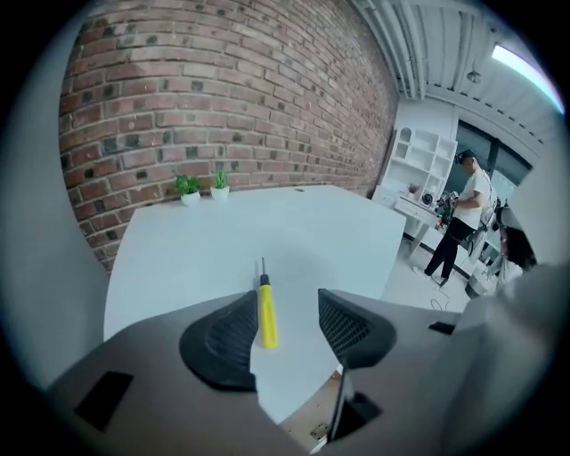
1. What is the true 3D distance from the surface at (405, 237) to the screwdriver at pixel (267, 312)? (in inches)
118.8 inches
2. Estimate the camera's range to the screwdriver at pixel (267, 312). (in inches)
6.0 inches
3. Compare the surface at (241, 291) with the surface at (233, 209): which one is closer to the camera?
The surface at (241, 291)
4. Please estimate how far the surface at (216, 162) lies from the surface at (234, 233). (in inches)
13.0 inches
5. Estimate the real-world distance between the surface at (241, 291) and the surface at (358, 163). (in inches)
62.5 inches
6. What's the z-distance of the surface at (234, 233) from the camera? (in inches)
11.9 inches
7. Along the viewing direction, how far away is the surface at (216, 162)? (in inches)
17.6 inches
